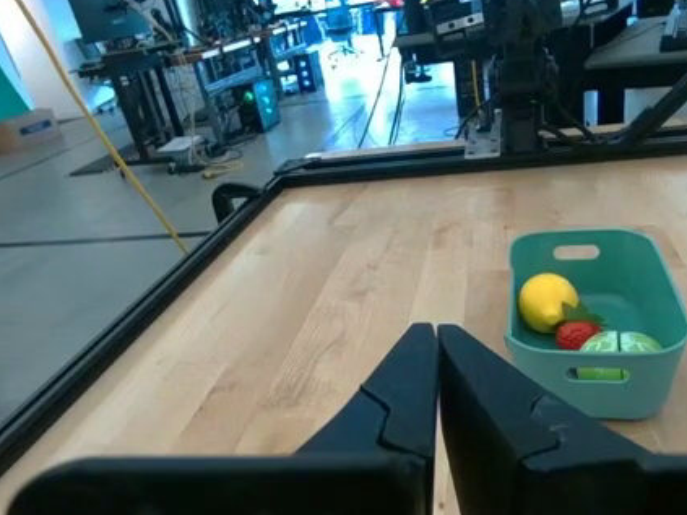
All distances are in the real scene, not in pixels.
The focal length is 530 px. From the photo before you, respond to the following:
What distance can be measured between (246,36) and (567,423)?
15.611 ft

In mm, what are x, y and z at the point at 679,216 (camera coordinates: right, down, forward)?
(337, -41, 496)

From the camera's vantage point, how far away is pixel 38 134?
5.638m

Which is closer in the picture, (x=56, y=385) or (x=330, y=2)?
(x=56, y=385)

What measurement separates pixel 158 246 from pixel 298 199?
7.441 feet

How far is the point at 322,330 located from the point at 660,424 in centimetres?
25.9

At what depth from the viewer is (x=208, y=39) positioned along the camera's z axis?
13.837ft

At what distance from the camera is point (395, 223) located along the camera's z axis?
614 millimetres

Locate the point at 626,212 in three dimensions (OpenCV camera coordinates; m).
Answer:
(0.297, -0.048, 0.526)

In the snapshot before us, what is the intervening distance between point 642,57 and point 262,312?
2.772ft

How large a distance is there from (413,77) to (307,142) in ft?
8.399

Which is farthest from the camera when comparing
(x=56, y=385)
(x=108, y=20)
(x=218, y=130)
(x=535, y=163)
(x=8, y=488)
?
(x=218, y=130)

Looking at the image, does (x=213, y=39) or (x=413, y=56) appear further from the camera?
(x=213, y=39)

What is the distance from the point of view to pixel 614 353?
0.872 feet

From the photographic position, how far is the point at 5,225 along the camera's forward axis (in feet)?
12.028

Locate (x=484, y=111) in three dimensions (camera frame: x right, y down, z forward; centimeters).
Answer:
(20.6, -21.2, 74.9)

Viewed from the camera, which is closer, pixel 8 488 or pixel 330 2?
pixel 8 488

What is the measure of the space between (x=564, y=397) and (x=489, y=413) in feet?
0.840

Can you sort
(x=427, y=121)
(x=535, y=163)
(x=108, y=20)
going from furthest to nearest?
(x=108, y=20), (x=427, y=121), (x=535, y=163)

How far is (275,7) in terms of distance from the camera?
14.710 feet

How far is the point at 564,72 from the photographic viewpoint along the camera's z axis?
0.951 m

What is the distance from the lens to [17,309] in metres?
2.470

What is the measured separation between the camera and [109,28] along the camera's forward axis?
3.736 meters
